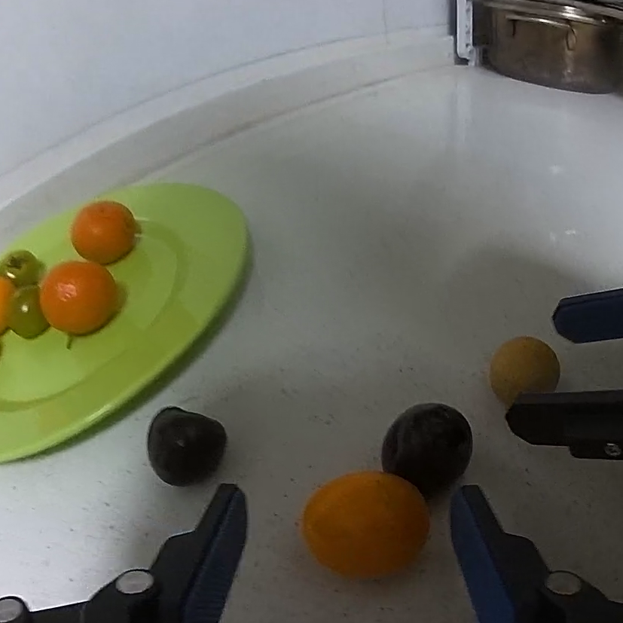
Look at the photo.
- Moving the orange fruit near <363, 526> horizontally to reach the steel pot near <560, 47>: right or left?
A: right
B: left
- A
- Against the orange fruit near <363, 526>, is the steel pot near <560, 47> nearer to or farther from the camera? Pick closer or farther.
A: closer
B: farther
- B
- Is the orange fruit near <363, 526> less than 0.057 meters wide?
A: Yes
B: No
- A
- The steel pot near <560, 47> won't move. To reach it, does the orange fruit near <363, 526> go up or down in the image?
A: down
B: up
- B
